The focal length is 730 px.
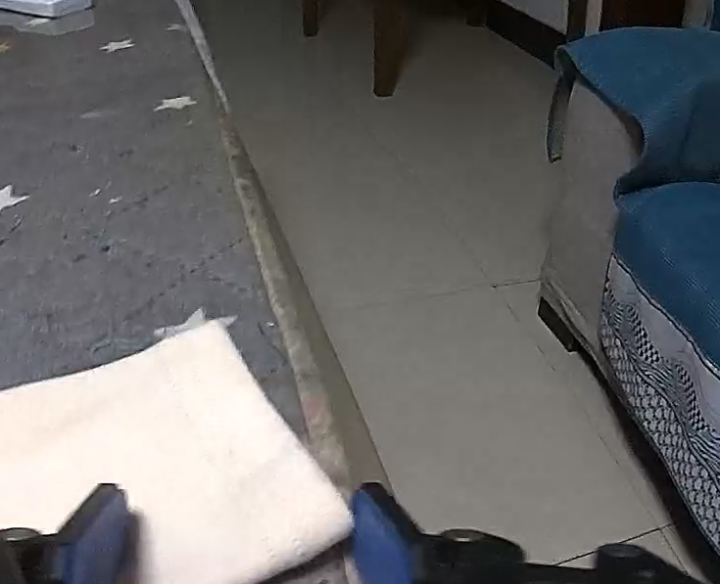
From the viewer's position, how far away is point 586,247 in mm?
1139

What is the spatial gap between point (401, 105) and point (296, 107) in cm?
32.2

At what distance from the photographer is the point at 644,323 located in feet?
3.087

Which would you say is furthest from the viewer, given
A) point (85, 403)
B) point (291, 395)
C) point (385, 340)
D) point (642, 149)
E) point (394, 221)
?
point (394, 221)

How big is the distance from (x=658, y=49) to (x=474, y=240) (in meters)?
0.668

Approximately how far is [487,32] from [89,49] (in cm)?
270.2

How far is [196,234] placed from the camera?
0.274 meters

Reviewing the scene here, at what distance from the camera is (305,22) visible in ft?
9.084

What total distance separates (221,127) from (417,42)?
256.9 cm

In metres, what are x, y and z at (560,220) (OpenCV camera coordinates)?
(0.346, -0.123, 1.212)

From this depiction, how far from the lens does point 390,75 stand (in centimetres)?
223.8

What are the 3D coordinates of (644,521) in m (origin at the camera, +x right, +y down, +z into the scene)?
(0.427, 0.326, 0.976)

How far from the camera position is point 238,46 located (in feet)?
8.737

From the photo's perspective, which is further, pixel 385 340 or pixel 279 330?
pixel 385 340

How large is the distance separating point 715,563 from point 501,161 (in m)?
1.259

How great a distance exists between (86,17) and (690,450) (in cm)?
83.5

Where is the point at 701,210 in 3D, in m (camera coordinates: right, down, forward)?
(0.491, -0.118, 0.954)

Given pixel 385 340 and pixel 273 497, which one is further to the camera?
pixel 385 340

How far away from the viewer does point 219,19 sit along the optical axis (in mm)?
3031

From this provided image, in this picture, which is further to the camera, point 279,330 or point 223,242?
point 223,242

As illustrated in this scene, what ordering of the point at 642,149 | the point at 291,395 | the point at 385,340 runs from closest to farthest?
the point at 291,395 → the point at 642,149 → the point at 385,340

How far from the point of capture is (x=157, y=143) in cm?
34.3

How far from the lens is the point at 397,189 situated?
1.758m
